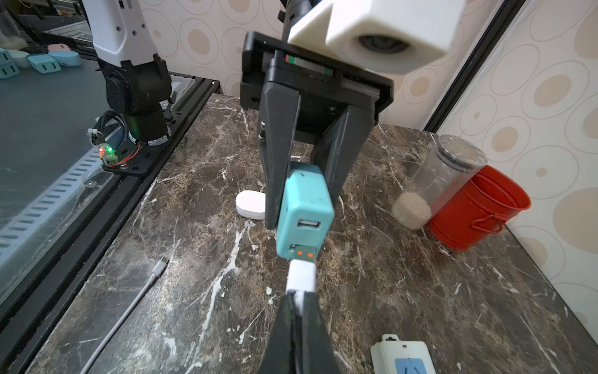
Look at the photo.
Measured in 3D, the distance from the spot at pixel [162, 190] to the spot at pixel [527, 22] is eighty-six centimetres.
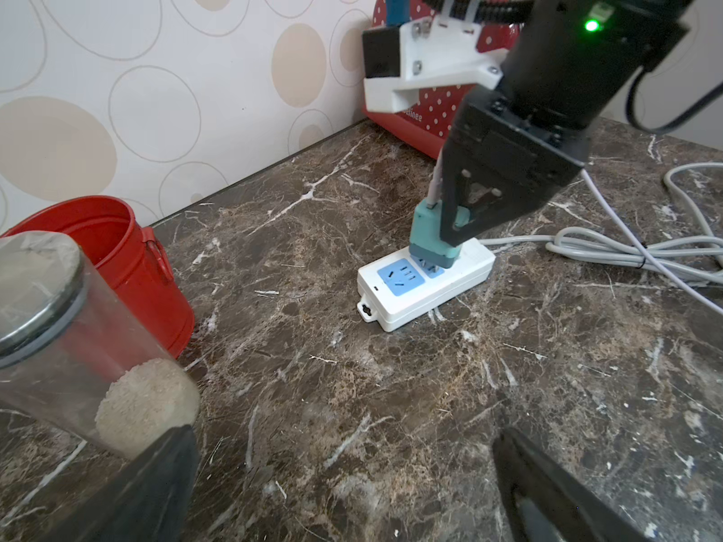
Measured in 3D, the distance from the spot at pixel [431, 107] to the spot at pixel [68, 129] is forty-four centimetres.
